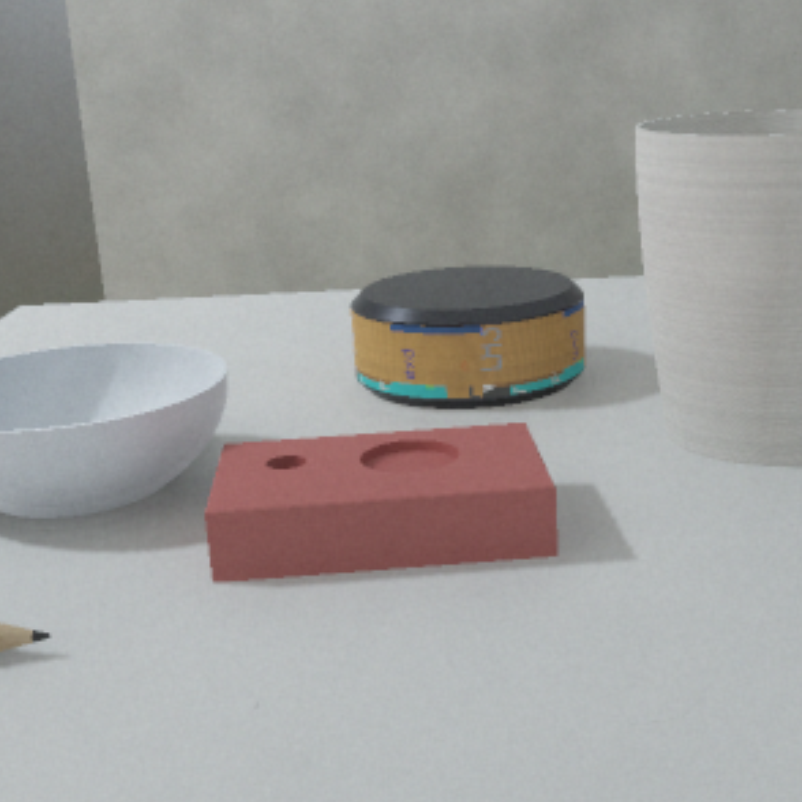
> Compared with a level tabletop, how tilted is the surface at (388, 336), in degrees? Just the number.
90
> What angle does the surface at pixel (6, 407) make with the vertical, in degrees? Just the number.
29
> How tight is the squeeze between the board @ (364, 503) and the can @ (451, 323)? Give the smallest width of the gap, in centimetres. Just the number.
7.2
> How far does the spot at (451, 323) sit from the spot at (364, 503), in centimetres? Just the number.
13.1
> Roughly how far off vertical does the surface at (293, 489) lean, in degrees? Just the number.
90
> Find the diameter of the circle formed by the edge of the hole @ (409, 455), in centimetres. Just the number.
2.6
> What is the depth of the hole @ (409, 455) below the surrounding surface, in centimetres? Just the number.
0.3
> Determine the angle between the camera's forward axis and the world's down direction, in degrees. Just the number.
74
